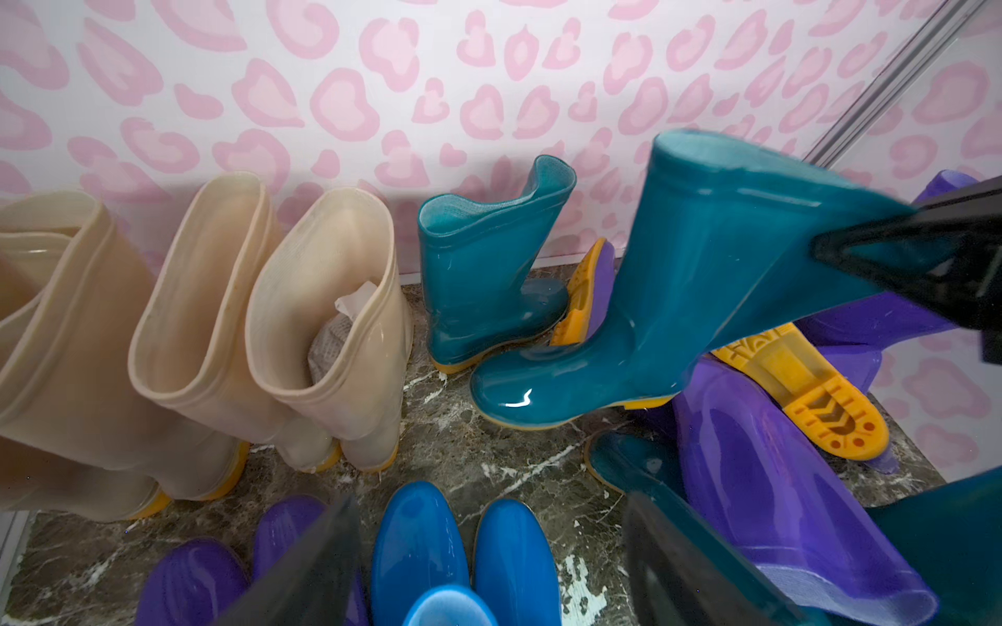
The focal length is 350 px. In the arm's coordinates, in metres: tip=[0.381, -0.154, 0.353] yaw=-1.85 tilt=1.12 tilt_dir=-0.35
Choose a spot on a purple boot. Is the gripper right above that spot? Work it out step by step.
Purple boot: at (196, 581)
Spot straight below the gripper: (441, 570)
Error right in the picture ≈ -0.215 m
Error up in the picture ≈ -0.009 m
Picture right, in the arm's axes = (cos(yaw), sin(yaw)) = (cos(-1.85), sin(-1.85)) = (-0.276, -0.961)
Picture up, in the arm's axes = (-sin(yaw), cos(yaw)) = (0.961, -0.276)
Move = error right × picture right + error up × picture up = -0.215 × (-0.276, -0.961) + (-0.009) × (0.961, -0.276) = (0.051, 0.209) m
Goal = tip + move = (0.381, -0.154) + (0.051, 0.209) = (0.432, 0.055) m
Distance to move = √(0.051² + 0.209²) = 0.215 m
Lined up (within 0.02 m)? 0.215 ≥ 0.02, so no
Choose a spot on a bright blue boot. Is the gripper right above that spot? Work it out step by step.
Bright blue boot: at (516, 583)
Spot straight below the gripper: (441, 570)
Error right in the picture ≈ 0.070 m
Error up in the picture ≈ -0.010 m
Picture right, in the arm's axes = (cos(yaw), sin(yaw)) = (cos(-1.85), sin(-1.85)) = (-0.276, -0.961)
Picture up, in the arm's axes = (-sin(yaw), cos(yaw)) = (0.961, -0.276)
Move = error right × picture right + error up × picture up = 0.070 × (-0.276, -0.961) + (-0.010) × (0.961, -0.276) = (-0.029, -0.065) m
Goal = tip + move = (0.381, -0.154) + (-0.029, -0.065) = (0.352, -0.219) m
Distance to move = √((-0.029)² + (-0.065)²) = 0.071 m
Lined up (within 0.02 m)? 0.071 ≥ 0.02, so no
